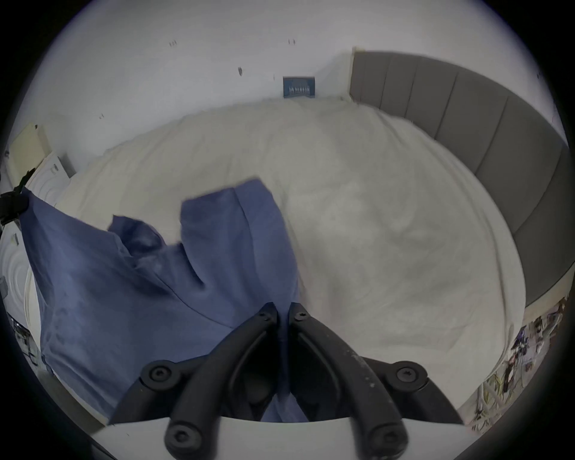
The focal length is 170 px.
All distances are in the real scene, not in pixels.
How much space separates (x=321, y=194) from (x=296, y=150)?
0.12 meters

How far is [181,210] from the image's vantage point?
0.20 meters

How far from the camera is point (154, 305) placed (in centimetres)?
13.4

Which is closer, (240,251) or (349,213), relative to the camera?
(240,251)

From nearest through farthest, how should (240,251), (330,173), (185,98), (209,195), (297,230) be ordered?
(240,251), (297,230), (209,195), (330,173), (185,98)

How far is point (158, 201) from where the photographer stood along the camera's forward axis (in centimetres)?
22.3

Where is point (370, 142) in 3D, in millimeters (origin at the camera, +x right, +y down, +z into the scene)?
(176, -189, 306)

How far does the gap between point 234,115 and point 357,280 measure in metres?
0.61

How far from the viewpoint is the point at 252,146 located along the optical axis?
295 mm

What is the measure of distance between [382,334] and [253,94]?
41.79 inches

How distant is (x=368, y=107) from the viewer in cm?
49.9

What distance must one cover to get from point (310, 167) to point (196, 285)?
8.71 inches

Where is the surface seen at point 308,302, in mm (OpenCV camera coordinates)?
(19, 65, 145)

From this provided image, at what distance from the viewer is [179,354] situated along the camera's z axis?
11.1cm

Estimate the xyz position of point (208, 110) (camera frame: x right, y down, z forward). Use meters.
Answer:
(-0.382, -0.579, 0.635)

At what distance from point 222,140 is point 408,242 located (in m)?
0.40

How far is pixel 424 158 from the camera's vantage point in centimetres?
27.1

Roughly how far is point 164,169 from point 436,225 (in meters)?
0.50

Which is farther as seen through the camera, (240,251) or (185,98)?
(185,98)

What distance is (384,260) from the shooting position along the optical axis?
165 millimetres

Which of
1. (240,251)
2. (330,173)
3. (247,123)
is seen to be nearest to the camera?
(240,251)

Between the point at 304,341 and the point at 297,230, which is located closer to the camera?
the point at 304,341

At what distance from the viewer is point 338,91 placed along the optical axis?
2.450ft
